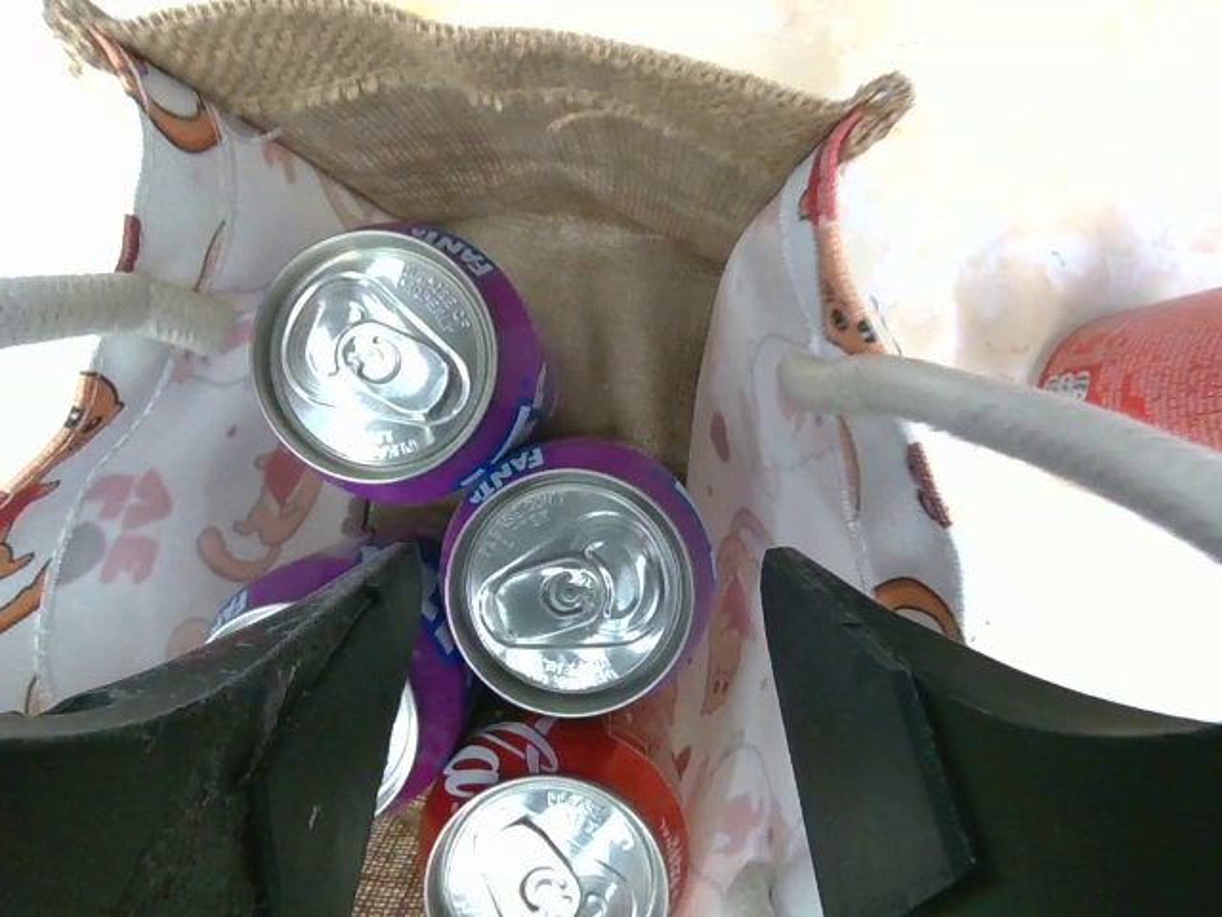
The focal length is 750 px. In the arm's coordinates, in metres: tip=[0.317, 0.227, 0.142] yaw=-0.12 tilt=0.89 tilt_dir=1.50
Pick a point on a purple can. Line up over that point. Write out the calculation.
Purple can: at (401, 367)
Spot straight below the gripper: (595, 559)
Error right in the picture ≈ -0.042 m
Error up in the picture ≈ 0.041 m
Picture right, in the arm's axes = (cos(yaw), sin(yaw)) = (cos(-0.12), sin(-0.12)) = (0.993, -0.120)
Picture up, in the arm's axes = (-sin(yaw), cos(yaw)) = (0.120, 0.993)
Move = error right × picture right + error up × picture up = -0.042 × (0.993, -0.120) + 0.041 × (0.120, 0.993) = (-0.037, 0.046) m
Target = tip + move = (0.317, 0.227) + (-0.037, 0.046) = (0.280, 0.273) m
Length of the move = √((-0.037)² + 0.046²) = 0.059 m
Lined up before moving (within 0.02 m)? 0.059 ≥ 0.02, so no
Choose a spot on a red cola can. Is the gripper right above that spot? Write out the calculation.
Red cola can: at (600, 753)
Spot straight below the gripper: (595, 559)
Error right in the picture ≈ 0.001 m
Error up in the picture ≈ -0.046 m
Picture right, in the arm's axes = (cos(yaw), sin(yaw)) = (cos(-0.12), sin(-0.12)) = (0.993, -0.120)
Picture up, in the arm's axes = (-sin(yaw), cos(yaw)) = (0.120, 0.993)
Move = error right × picture right + error up × picture up = 0.001 × (0.993, -0.120) + (-0.046) × (0.120, 0.993) = (-0.005, -0.046) m
Target = tip + move = (0.317, 0.227) + (-0.005, -0.046) = (0.312, 0.181) m
Length of the move = √((-0.005)² + (-0.046)²) = 0.046 m
Lined up (within 0.02 m)? 0.046 ≥ 0.02, so no
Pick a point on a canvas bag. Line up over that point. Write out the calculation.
Canvas bag: at (799, 459)
Spot straight below the gripper: (595, 559)
Error right in the picture ≈ 0.045 m
Error up in the picture ≈ 0.023 m
Picture right, in the arm's axes = (cos(yaw), sin(yaw)) = (cos(-0.12), sin(-0.12)) = (0.993, -0.120)
Picture up, in the arm's axes = (-sin(yaw), cos(yaw)) = (0.120, 0.993)
Move = error right × picture right + error up × picture up = 0.045 × (0.993, -0.120) + 0.023 × (0.120, 0.993) = (0.047, 0.017) m
Target = tip + move = (0.317, 0.227) + (0.047, 0.017) = (0.364, 0.244) m
Length of the move = √(0.047² + 0.017²) = 0.050 m
Lined up before moving (within 0.02 m)? 0.050 ≥ 0.02, so no
